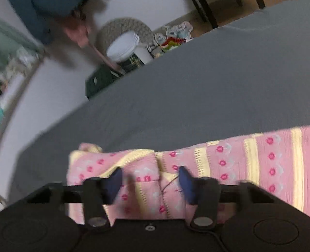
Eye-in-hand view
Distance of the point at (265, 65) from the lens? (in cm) 23 cm
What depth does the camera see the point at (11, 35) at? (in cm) 76 cm
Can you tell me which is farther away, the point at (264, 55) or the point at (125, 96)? The point at (125, 96)
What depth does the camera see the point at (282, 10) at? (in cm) 25 cm
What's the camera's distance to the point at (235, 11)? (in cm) 104 cm
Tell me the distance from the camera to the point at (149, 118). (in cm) 32 cm
